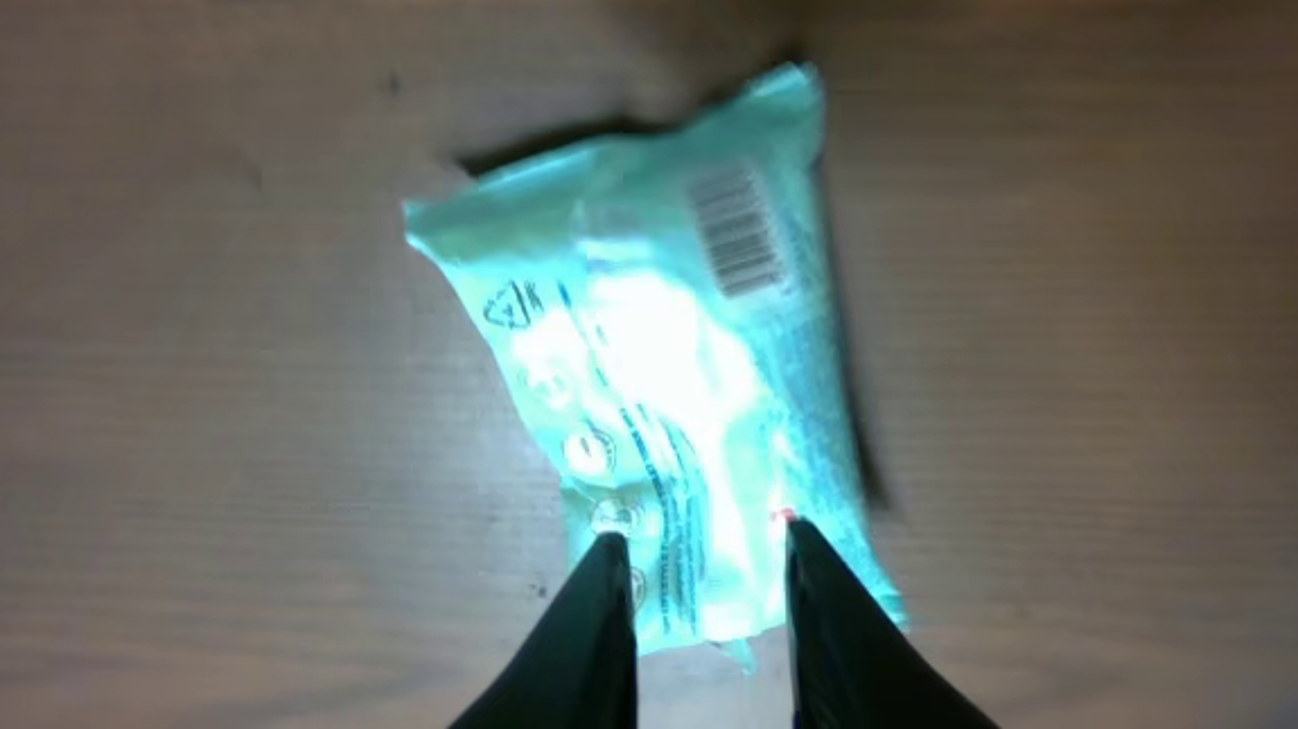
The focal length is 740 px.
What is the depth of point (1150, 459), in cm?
19.0
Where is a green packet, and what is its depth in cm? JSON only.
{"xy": [628, 253], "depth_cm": 14.4}
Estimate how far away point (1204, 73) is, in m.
0.156
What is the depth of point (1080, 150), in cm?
16.2
